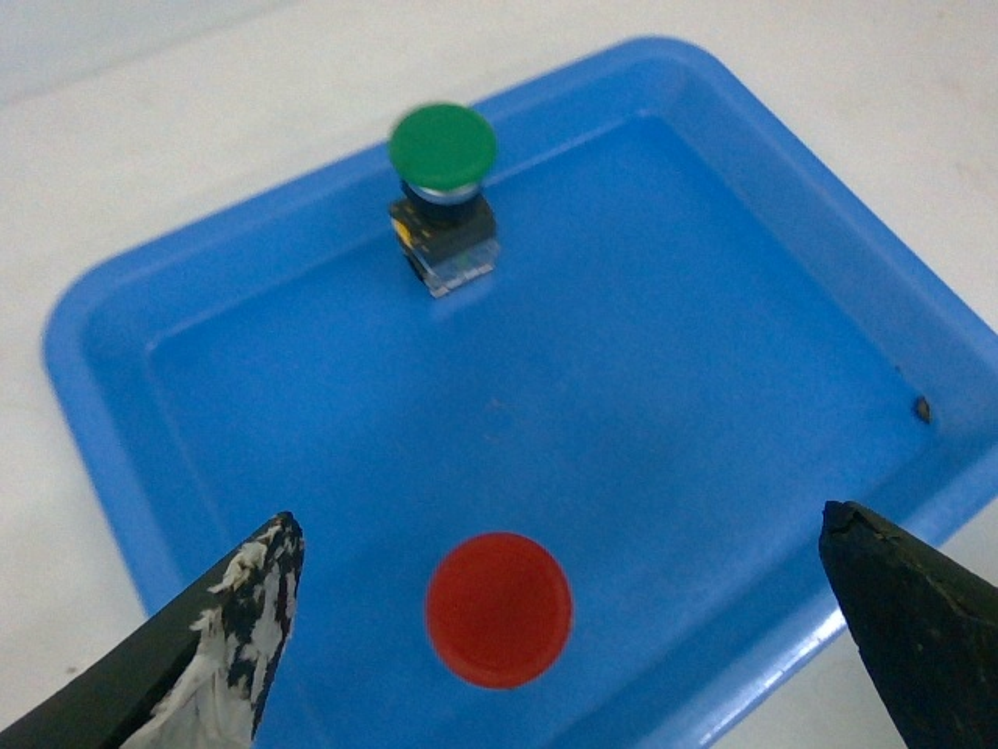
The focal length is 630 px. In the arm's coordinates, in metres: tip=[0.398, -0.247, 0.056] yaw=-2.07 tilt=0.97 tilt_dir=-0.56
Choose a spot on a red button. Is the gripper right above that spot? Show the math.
Red button: pixel (499, 610)
Spot straight below the gripper: (530, 592)
Offset right in the picture ≈ -0.008 m
Offset up in the picture ≈ -0.004 m
Picture right, in the arm's axes = (cos(yaw), sin(yaw)) = (cos(-2.07), sin(-2.07)) = (-0.479, -0.878)
Picture up, in the arm's axes = (-sin(yaw), cos(yaw)) = (0.878, -0.479)
Move = offset right · picture right + offset up · picture up = -0.008 · (-0.479, -0.878) + (-0.004) · (0.878, -0.479) = (0.000, 0.009) m
Target = tip + move = (0.398, -0.247) + (0.000, 0.009) = (0.398, -0.238) m
Distance to move = √(0.000² + 0.009²) = 0.009 m
Lined up (within 0.02 m)? 0.009 < 0.02, so yes
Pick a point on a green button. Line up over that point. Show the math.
Green button: pixel (445, 152)
Spot straight below the gripper: (530, 592)
Offset right in the picture ≈ -0.025 m
Offset up in the picture ≈ 0.145 m
Picture right, in the arm's axes = (cos(yaw), sin(yaw)) = (cos(-2.07), sin(-2.07)) = (-0.479, -0.878)
Picture up, in the arm's axes = (-sin(yaw), cos(yaw)) = (0.878, -0.479)
Move = offset right · picture right + offset up · picture up = -0.025 · (-0.479, -0.878) + 0.145 · (0.878, -0.479) = (0.139, -0.048) m
Target = tip + move = (0.398, -0.247) + (0.139, -0.048) = (0.537, -0.295) m
Distance to move = √(0.139² + (-0.048)²) = 0.147 m
Already lined up (within 0.02 m)? 0.147 ≥ 0.02, so no
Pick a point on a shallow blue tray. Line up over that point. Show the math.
Shallow blue tray: pixel (109, 470)
Spot straight below the gripper: (530, 592)
Offset right in the picture ≈ -0.137 m
Offset up in the picture ≈ 0.046 m
Picture right, in the arm's axes = (cos(yaw), sin(yaw)) = (cos(-2.07), sin(-2.07)) = (-0.479, -0.878)
Picture up, in the arm's axes = (-sin(yaw), cos(yaw)) = (0.878, -0.479)
Move = offset right · picture right + offset up · picture up = -0.137 · (-0.479, -0.878) + 0.046 · (0.878, -0.479) = (0.106, 0.098) m
Target = tip + move = (0.398, -0.247) + (0.106, 0.098) = (0.504, -0.149) m
Distance to move = √(0.106² + 0.098²) = 0.144 m
Already lined up (within 0.02 m)? 0.144 ≥ 0.02, so no
